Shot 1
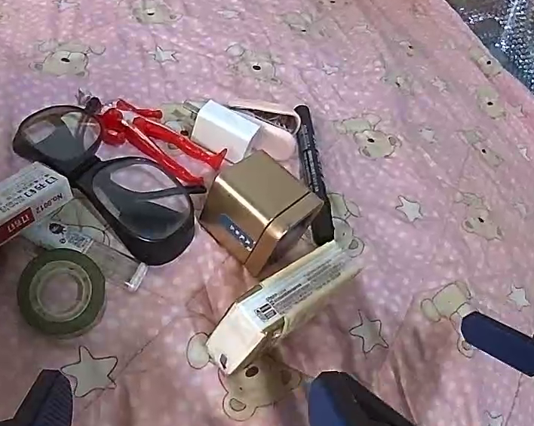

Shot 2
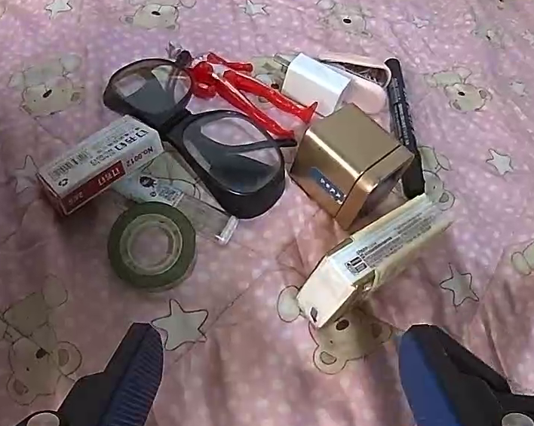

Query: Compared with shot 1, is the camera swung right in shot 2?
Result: no
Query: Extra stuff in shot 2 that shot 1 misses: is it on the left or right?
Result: left
